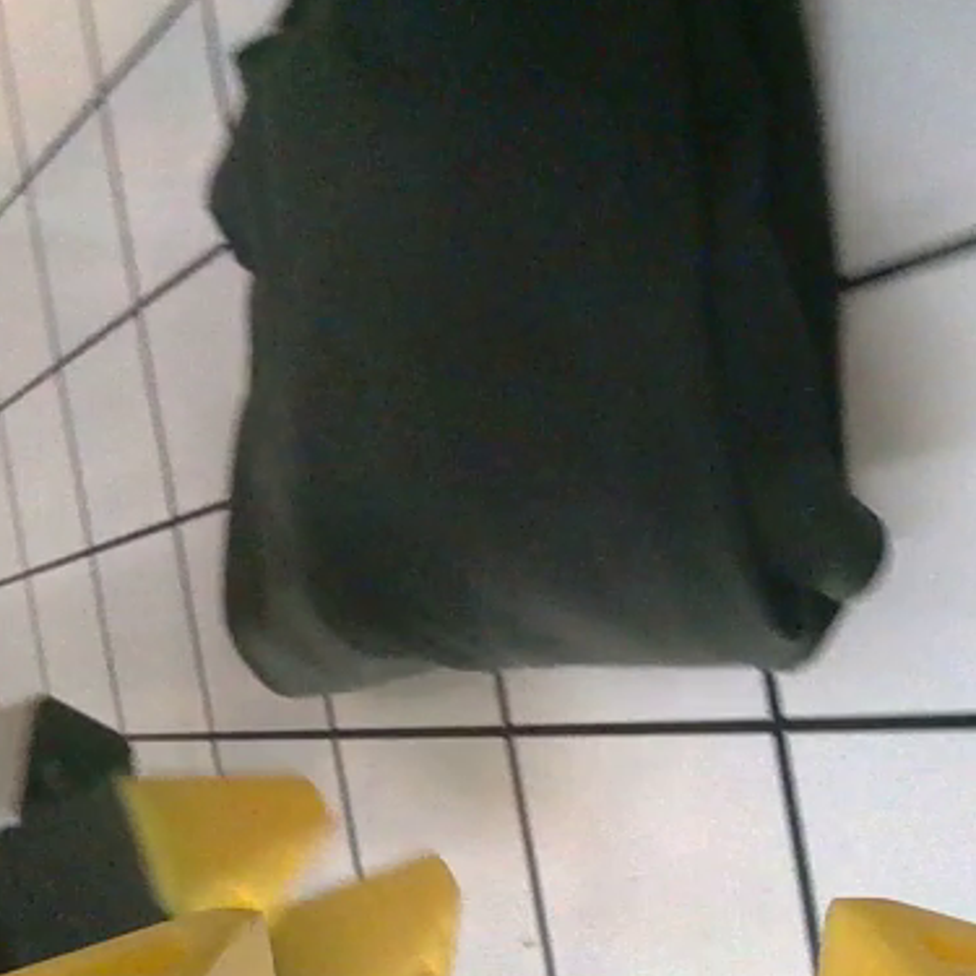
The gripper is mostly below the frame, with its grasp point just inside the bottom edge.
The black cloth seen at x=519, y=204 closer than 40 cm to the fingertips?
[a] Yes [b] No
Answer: a
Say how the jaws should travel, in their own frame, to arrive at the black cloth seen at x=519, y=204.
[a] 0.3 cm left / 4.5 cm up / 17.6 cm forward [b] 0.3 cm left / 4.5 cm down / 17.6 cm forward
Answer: a
